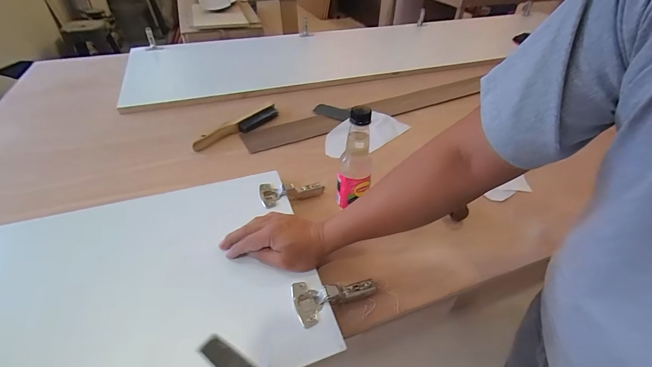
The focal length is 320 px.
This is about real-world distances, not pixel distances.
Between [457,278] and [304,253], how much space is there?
0.237 metres

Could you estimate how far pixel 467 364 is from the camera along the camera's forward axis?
104.1 cm

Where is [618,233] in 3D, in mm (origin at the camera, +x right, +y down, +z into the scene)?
(219, 38, 237)

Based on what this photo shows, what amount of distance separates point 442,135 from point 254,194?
14.71 inches

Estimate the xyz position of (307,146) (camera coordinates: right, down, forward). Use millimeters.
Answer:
(-42, -87, 736)

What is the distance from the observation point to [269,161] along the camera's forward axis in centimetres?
68.5

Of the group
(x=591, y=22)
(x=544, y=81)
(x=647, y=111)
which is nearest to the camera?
(x=647, y=111)

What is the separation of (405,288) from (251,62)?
1.230 meters

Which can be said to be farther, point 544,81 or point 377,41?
point 377,41

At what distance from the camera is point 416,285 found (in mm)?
461

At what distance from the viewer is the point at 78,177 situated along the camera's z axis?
62.9cm

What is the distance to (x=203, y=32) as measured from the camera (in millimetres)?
1872

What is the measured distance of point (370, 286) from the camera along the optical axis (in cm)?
44.1

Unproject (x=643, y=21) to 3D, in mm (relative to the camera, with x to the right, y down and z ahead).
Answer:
(198, -101, 198)

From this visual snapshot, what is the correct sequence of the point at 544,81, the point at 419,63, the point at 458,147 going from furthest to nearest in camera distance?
1. the point at 419,63
2. the point at 458,147
3. the point at 544,81

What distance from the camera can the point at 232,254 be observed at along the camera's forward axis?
0.454 m

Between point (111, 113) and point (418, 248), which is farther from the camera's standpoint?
point (111, 113)

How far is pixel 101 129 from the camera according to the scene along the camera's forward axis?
29.94 inches

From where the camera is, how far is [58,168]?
64.8 centimetres

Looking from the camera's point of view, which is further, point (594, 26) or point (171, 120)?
point (171, 120)

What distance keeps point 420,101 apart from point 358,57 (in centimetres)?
67.6

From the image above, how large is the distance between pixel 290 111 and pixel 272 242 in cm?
49.2

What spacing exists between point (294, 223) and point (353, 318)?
0.497ft
